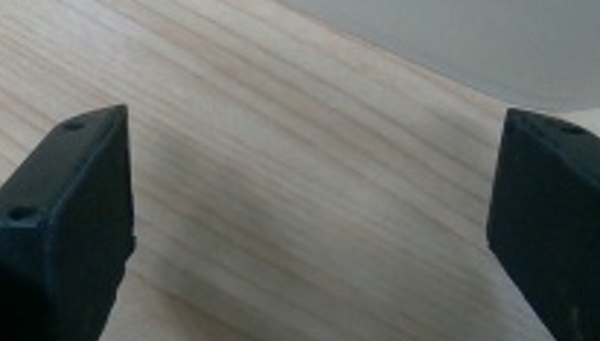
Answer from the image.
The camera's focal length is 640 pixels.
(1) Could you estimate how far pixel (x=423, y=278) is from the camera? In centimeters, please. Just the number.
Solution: 11.8
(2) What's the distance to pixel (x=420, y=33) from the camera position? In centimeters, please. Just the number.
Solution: 12.5
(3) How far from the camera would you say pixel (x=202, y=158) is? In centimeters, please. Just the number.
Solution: 12.7
